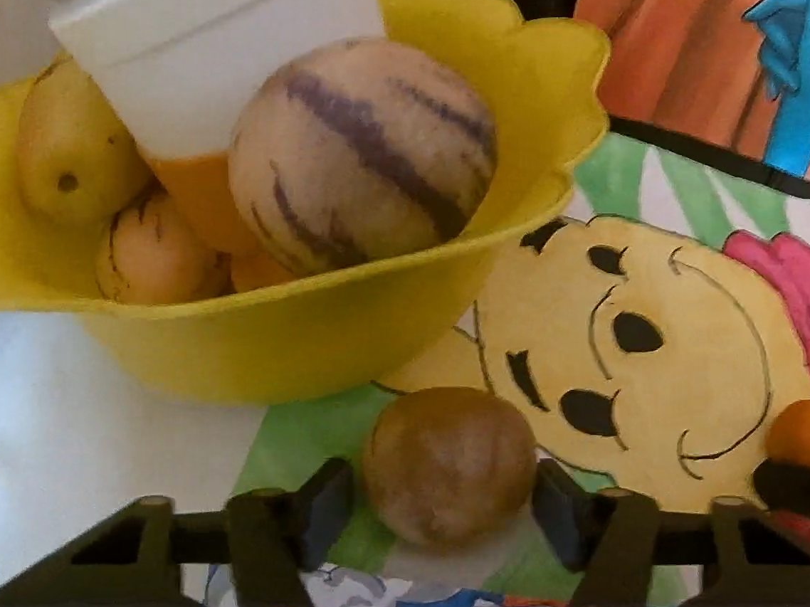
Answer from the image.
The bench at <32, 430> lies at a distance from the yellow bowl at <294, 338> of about fourteen centimetres.
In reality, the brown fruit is five centimetres wide.
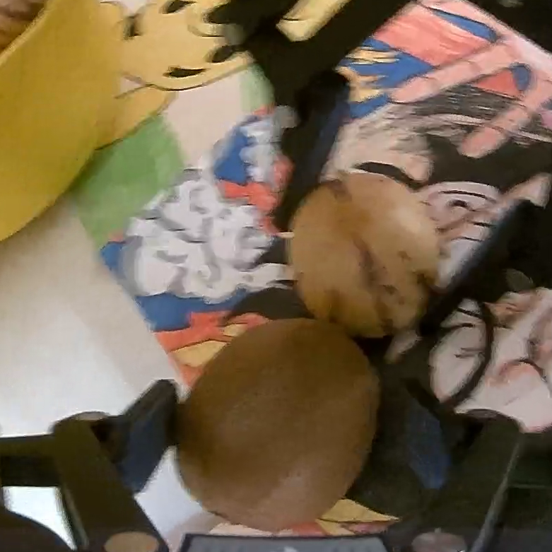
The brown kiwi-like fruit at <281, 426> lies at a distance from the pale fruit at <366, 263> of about five centimetres.
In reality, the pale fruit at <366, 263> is five centimetres wide.
